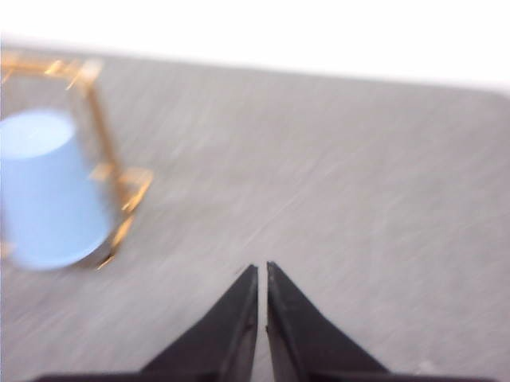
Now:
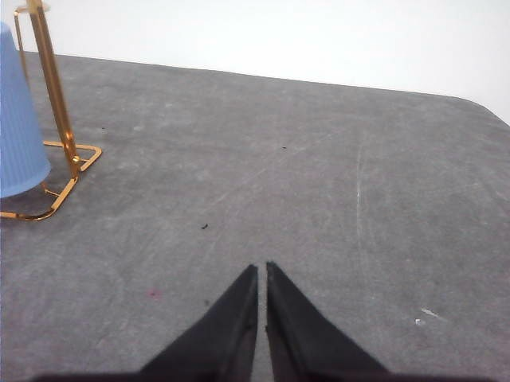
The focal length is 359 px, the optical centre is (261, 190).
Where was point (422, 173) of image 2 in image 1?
[444, 200]
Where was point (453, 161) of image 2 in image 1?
[478, 183]
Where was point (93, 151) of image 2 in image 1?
[139, 183]
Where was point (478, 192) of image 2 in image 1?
[496, 224]
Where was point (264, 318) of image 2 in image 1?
on the gripper
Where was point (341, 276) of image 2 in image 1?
[354, 325]
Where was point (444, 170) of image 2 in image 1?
[466, 196]
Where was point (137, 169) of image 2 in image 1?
[178, 203]
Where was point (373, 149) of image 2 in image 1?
[398, 169]
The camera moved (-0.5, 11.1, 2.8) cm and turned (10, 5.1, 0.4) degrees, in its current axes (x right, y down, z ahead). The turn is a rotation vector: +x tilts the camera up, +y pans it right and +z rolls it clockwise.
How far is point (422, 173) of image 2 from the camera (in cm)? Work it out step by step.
In image 1: (444, 200)
Lens distortion: small
Corrected for the turn = (444, 200) rotated by (-10, -5.1, -0.4) degrees = (409, 261)
Parallax in y = 261 - 173 = 88 px
Pixels from centre = 261 - 190 = 71 px
Depth = (focal length * move down - pixels from centre * move ahead) / parallax = (359 * 11.1 - 71 * 2.8) / 88 = (3984.9 - 198.8) / 88 = 3786.1 / 88 = 43.0 cm
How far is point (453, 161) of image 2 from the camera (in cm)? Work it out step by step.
In image 1: (478, 183)
Lens distortion: small
Corrected for the turn = (478, 183) rotated by (-10, -5.1, -0.4) degrees = (439, 244)
Parallax in y = 244 - 161 = 83 px
Pixels from centre = 244 - 190 = 54 px
Depth = (focal length * move down - pixels from centre * move ahead) / parallax = (359 * 11.1 - 54 * 2.8) / 83 = (3984.9 - 151.2) / 83 = 3833.7 / 83 = 46.2 cm
